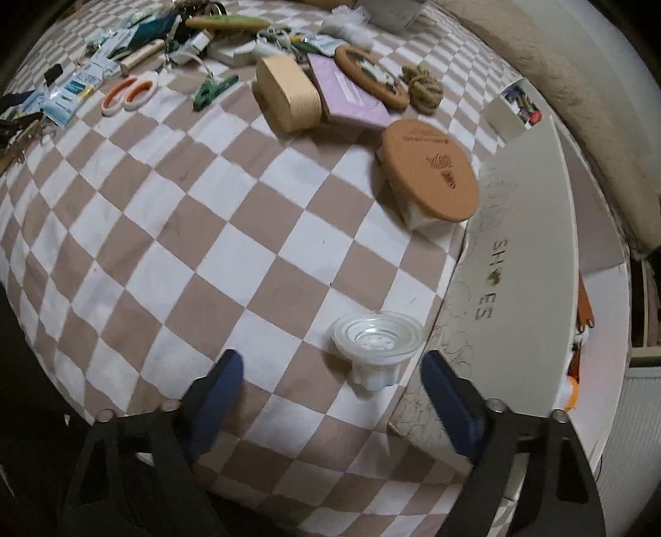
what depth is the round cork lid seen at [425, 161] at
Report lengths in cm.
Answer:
16.7
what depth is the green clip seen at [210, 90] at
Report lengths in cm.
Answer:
15.2
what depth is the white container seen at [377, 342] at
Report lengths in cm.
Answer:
14.6
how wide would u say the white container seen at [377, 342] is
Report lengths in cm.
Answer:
4.2
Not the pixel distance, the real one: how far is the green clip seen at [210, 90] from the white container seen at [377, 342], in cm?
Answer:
24.0
